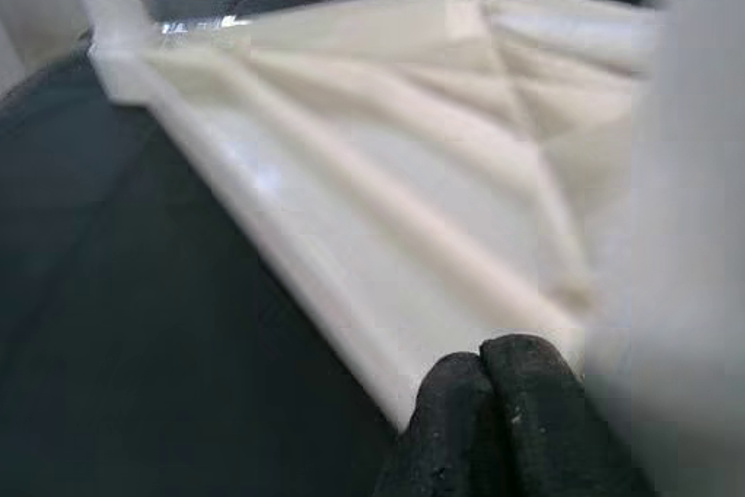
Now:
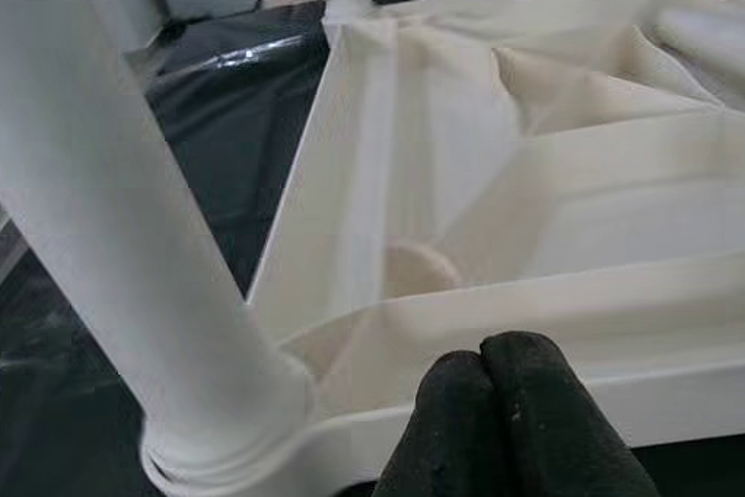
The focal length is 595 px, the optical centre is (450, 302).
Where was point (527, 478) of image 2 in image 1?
on the gripper
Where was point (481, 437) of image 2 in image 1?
on the gripper
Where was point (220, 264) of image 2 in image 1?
moved
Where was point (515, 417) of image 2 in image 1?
on the gripper
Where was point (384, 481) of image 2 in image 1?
on the gripper
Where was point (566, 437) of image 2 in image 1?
on the gripper
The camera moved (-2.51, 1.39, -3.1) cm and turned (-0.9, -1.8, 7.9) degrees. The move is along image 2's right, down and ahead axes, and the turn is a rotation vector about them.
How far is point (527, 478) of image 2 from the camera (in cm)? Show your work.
Same point in image 1: it moves with the camera, so can't triangulate
Estimated depth ≈ 6.5 cm
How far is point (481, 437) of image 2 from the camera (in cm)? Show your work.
Same point in image 1: it moves with the camera, so can't triangulate
Estimated depth ≈ 6.9 cm
